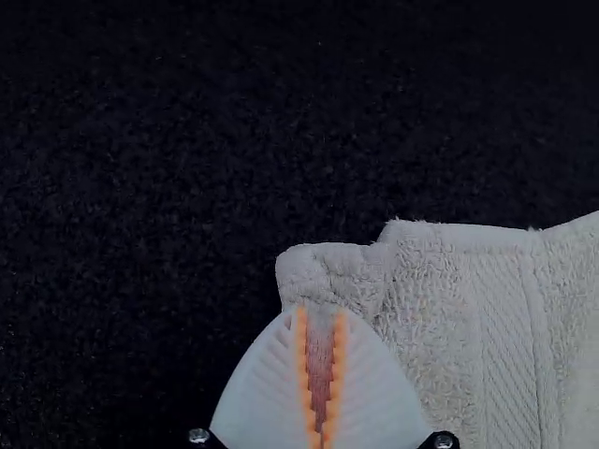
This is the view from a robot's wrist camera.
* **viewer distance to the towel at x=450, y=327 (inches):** 5
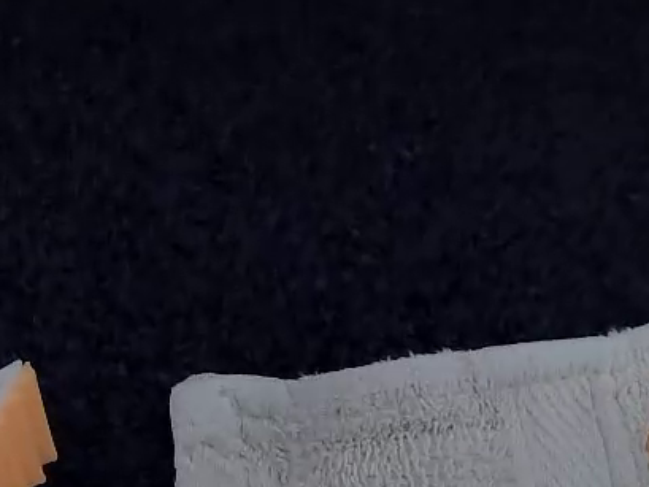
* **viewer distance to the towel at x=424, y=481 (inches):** 6
